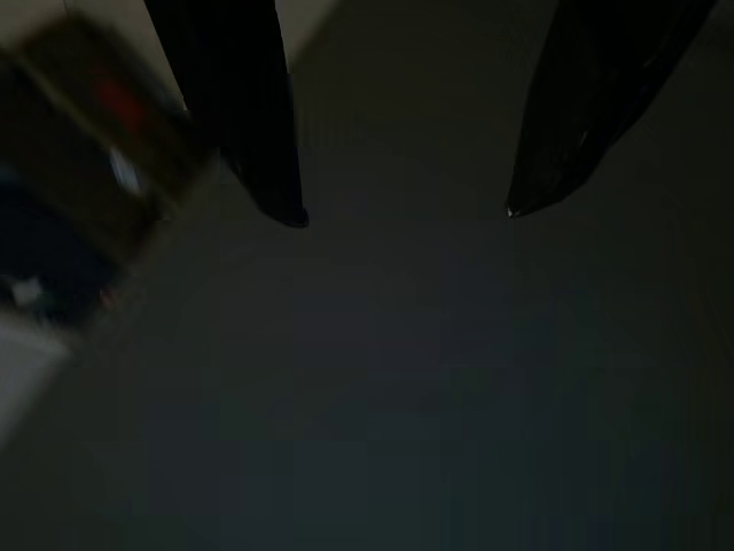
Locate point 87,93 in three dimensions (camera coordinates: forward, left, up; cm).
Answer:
(88.8, 54.7, 35.0)

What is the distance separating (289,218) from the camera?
0.333 ft

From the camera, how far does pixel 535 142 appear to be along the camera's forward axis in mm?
88

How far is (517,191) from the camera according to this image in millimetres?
99

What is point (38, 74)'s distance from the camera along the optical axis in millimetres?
827

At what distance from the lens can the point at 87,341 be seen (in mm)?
207

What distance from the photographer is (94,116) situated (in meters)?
0.893

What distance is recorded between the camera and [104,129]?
2.972 ft

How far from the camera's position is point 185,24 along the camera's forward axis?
61 mm

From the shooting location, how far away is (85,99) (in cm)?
88.3
